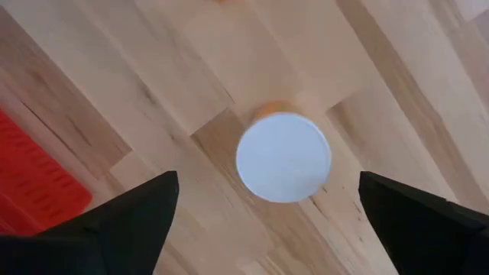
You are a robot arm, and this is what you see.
The camera is separated from the pill bottle at pixel [283, 156] by 0.12 m.
Side to side, the width of the pill bottle at pixel [283, 156] is about 0.04 m.
